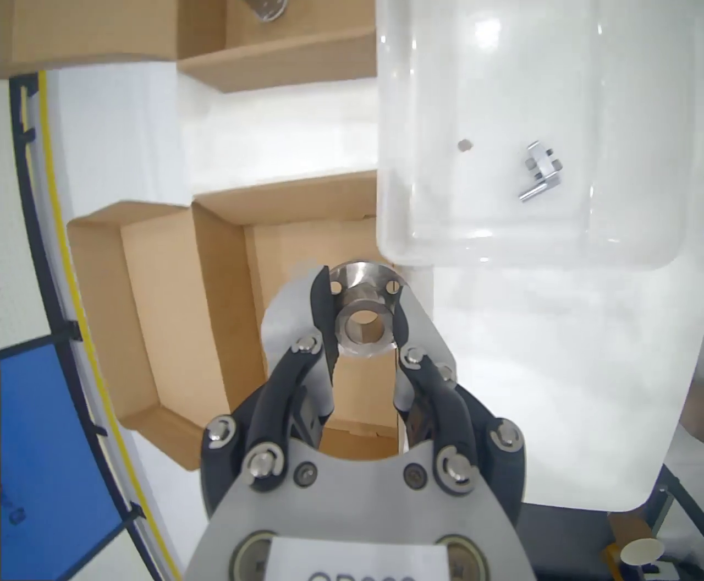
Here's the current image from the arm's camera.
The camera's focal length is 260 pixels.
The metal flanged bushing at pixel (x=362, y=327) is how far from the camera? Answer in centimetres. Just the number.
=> 14.0
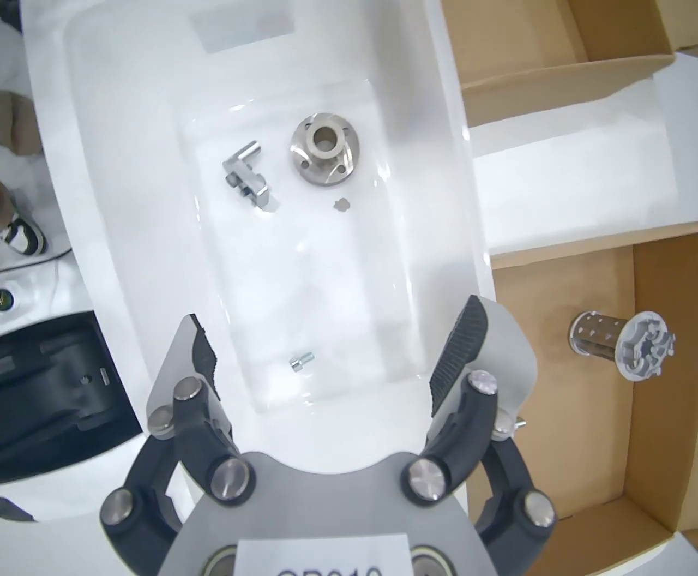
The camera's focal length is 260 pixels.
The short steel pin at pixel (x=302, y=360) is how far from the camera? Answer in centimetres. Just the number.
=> 25.0
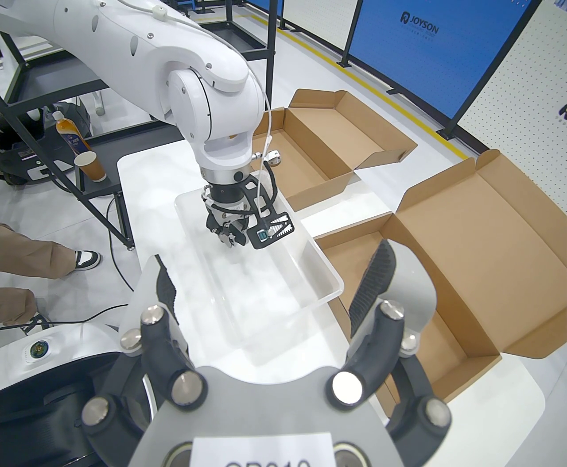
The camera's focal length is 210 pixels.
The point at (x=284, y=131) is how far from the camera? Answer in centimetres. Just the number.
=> 67.5
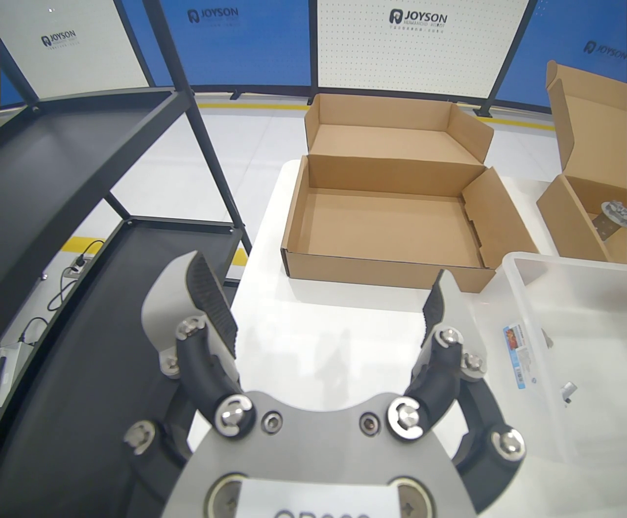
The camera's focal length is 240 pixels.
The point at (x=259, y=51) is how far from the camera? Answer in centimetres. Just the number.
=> 163.1
